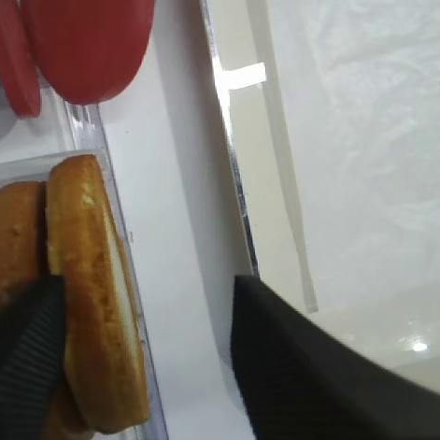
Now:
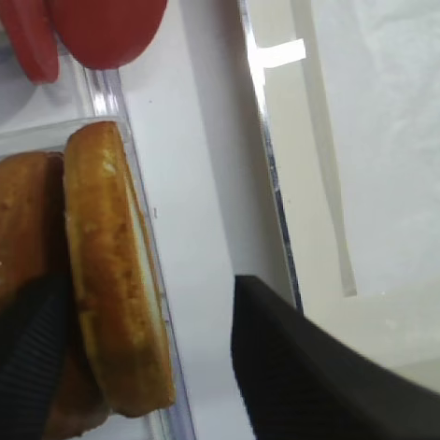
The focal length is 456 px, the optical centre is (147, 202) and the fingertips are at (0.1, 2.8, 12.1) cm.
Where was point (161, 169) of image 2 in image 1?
[137, 196]
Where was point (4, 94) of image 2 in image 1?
out of view
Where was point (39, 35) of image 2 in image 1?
[25, 71]
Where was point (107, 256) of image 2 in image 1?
[86, 283]
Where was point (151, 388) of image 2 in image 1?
[126, 406]
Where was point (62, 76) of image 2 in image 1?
[43, 108]
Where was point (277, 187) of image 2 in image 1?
[245, 213]
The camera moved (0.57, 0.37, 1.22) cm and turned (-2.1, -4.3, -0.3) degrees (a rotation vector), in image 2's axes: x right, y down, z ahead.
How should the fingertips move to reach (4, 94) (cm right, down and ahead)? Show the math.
Match in image 1: out of view, so can't triangulate
Depth by eye: about 21.2 cm
Right of the camera = (x - centre x) * depth / focal length = (4 - 147) * 21.2 / 456 = -6.6 cm
Down from the camera = (y - centre y) * depth / focal length = (94 - 202) * 21.2 / 456 = -5.0 cm
From the fingertips = (right, down, depth) - fingertips = (-6.6, -5.0, 21.2) - (0.1, 2.8, 12.1) = (-6.7, -7.8, 9.1) cm
Is that point where the fingertips would close? no
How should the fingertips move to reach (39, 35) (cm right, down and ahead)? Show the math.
Match in image 1: (25, 71)
Lens distortion: small
Without the rotation = (25, 71) rotated by (2.1, 4.3, 0.3) degrees = (61, 55)
Shift in x = 61 - 39 = 22 px
Pixels from centre = 61 - 147 = -86 px
Depth = (focal length * move right - pixels from centre * move ahead) / shift = (456 * 0.57 - (-86) * 1.22) / 22 = (259.92 - (-104.92)) / 22 = 364.84 / 22 = 16.6 cm
Right of the camera = (x - centre x) * depth / focal length = (39 - 147) * 16.6 / 456 = -3.9 cm
Down from the camera = (y - centre y) * depth / focal length = (35 - 202) * 16.6 / 456 = -6.1 cm
From the fingertips = (right, down, depth) - fingertips = (-3.9, -6.1, 16.6) - (0.1, 2.8, 12.1) = (-4.0, -8.9, 4.5) cm
Is that point where the fingertips would close? no
